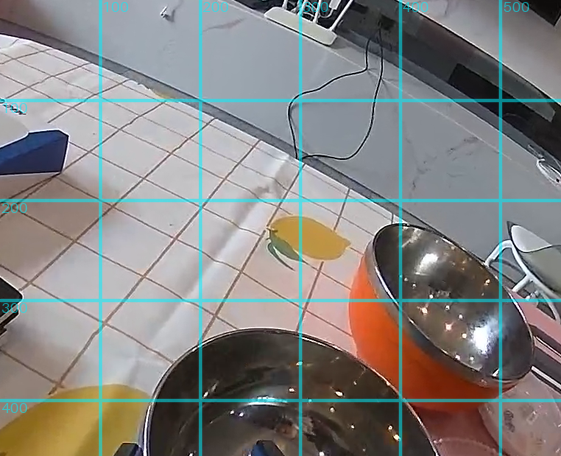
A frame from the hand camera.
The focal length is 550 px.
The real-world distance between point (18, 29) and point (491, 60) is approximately 1.43 m.
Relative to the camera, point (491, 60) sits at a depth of 1.52 m.
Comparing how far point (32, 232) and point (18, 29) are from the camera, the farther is point (18, 29).
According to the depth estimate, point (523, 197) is 1.41 m from the camera.
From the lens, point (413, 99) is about 1.39 m away.
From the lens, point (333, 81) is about 1.42 m away.
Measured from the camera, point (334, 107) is 1.45 m away.
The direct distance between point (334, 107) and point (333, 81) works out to 0.07 m.
